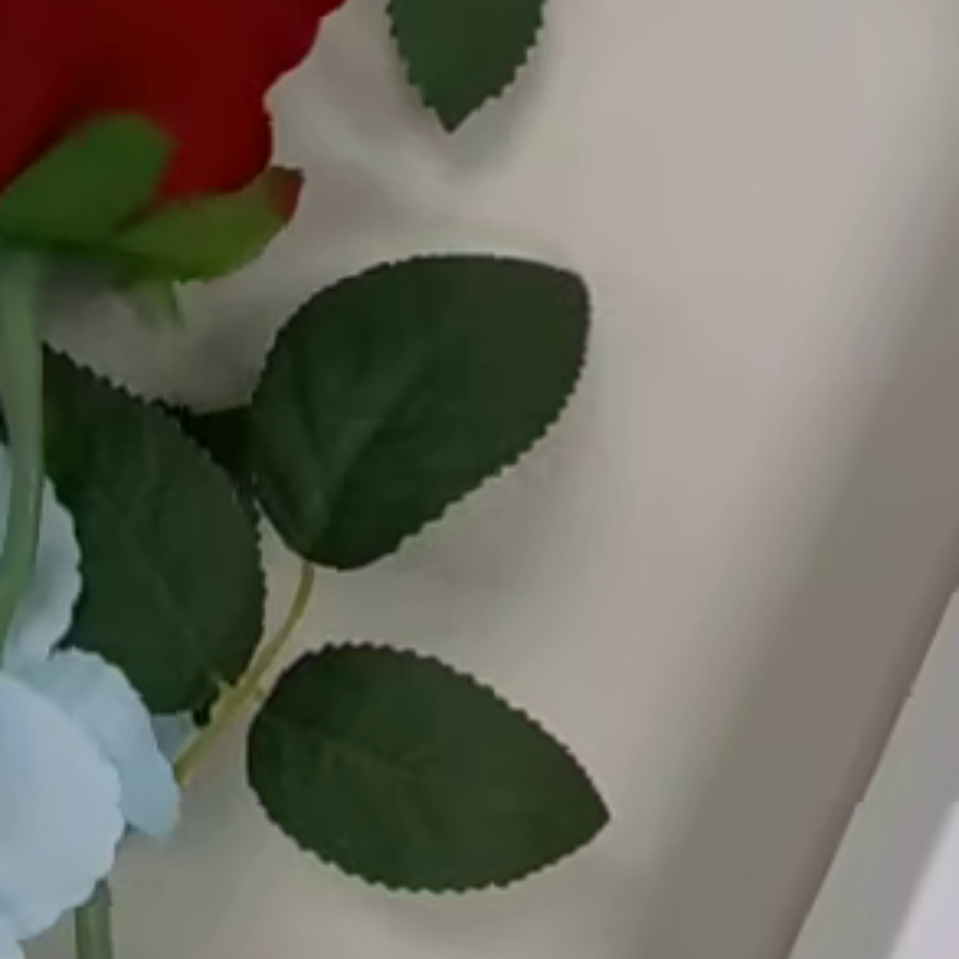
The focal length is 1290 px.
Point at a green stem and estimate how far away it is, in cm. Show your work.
Position in the image: (8, 283)
Edges: (4, 653), (15, 250)
Span in the image = √((15 − 4)² + (653 − 250)²) = 403 px
Actual span ≈ 5.2 cm
Depth = focal length × actual span / span in the image = 1290 × 5.2 / 403 = 16.6 cm
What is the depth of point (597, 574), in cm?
22.7
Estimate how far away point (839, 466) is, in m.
0.231
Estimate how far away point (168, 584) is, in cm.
18.1
